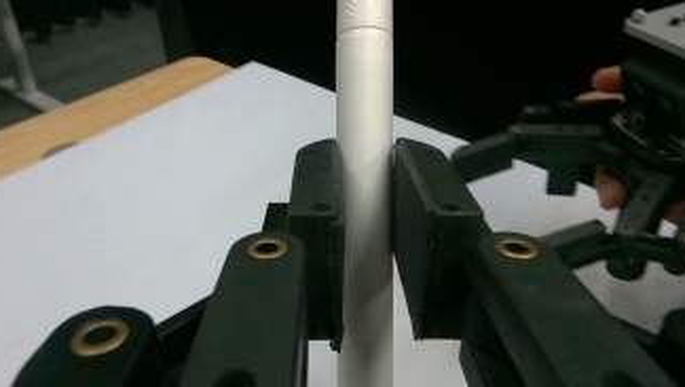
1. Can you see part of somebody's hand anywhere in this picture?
Yes, at the right side.
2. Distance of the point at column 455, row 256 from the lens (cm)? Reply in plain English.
I'd estimate 7.9 centimeters.
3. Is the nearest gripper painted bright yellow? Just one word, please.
No
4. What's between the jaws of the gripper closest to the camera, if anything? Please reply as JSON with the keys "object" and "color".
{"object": "slim pen-like cylinder", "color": "white"}
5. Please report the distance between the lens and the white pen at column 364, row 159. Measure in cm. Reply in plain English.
Depth: 9.3 centimeters.
